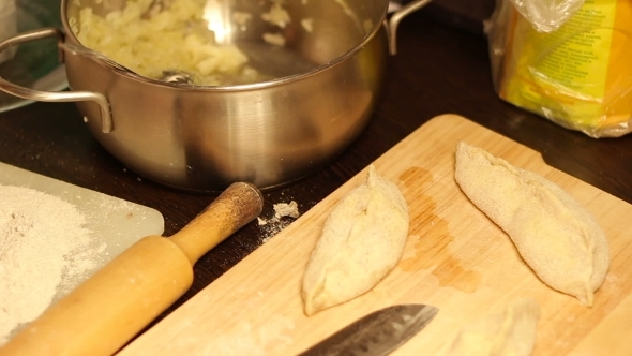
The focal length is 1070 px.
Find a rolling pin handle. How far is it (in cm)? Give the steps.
Location: (220, 220)
Edge pixels: (182, 250), (258, 190)
Size in pixels = √((258 − 182)² + (250 − 190)²) = 97 px
True size ≈ 6.3 cm
Distance from the camera = focal length × true size / size in pixels = 1070 × 6.3 / 97 = 69.5 cm
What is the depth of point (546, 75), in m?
0.794
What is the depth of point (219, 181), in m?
0.733
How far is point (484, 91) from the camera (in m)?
0.871
